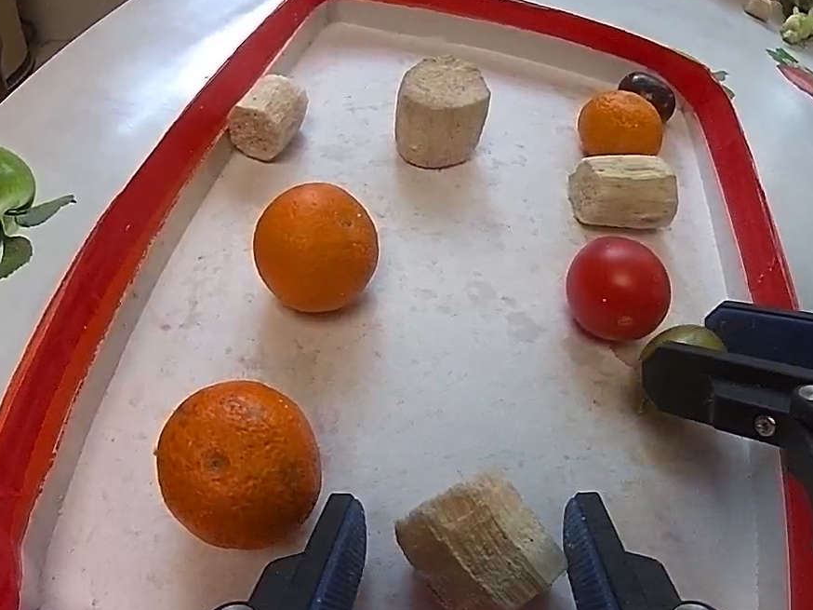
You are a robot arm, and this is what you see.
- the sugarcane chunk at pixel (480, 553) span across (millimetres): 27
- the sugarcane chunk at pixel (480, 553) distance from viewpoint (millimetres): 111
